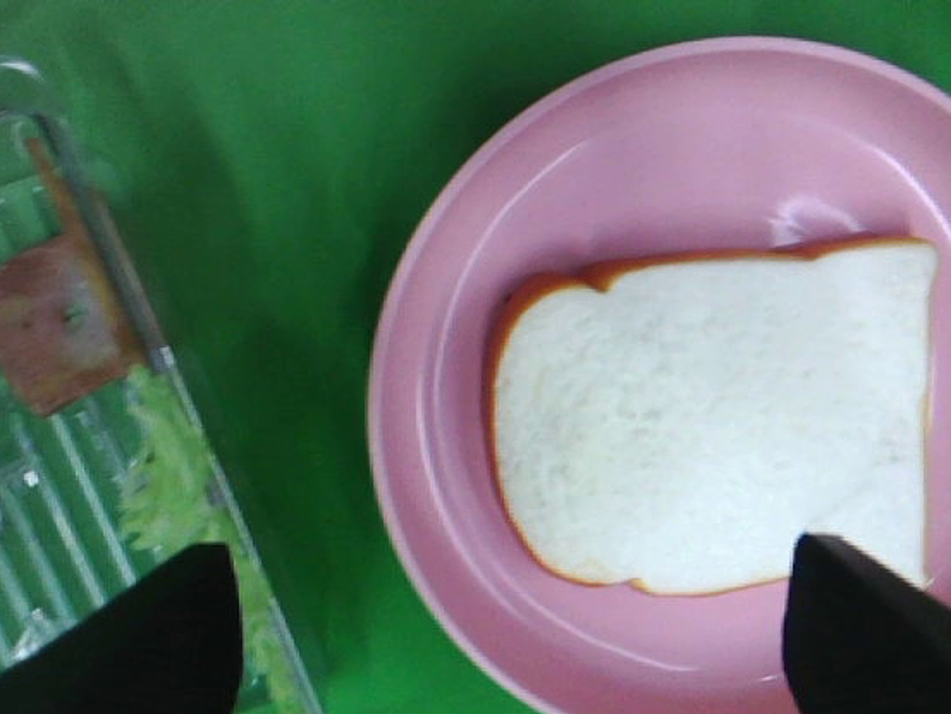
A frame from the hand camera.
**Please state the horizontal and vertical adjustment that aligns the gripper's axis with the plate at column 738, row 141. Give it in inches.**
2.7 in right / 1.9 in up

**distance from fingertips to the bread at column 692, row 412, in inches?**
approx. 5.3 in

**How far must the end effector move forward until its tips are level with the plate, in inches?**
approx. 6.0 in

